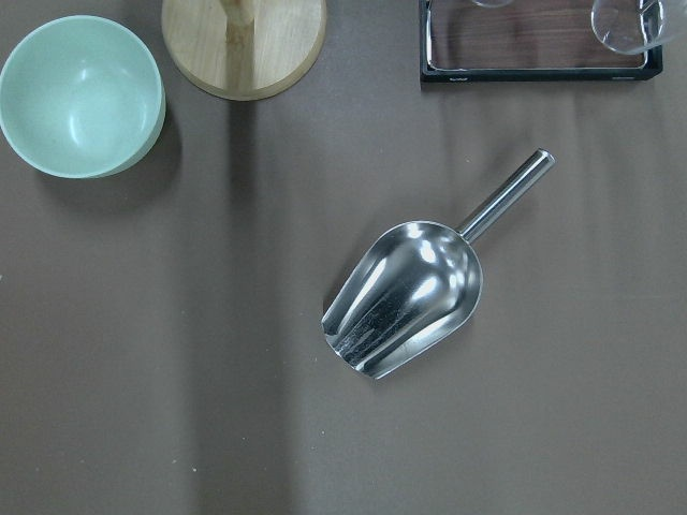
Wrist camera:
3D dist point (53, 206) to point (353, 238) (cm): 27.4
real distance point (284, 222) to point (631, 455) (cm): 36.8
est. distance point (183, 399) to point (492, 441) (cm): 27.5
